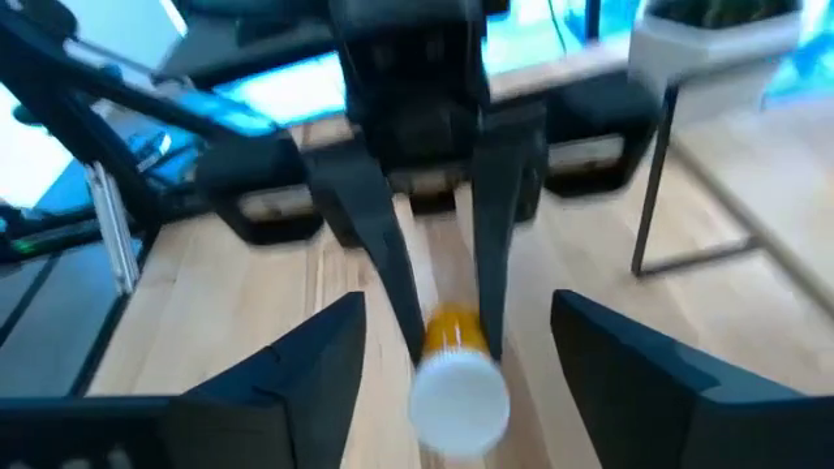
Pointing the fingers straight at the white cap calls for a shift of 0.2 centimeters to the left and 2.1 centimeters down.
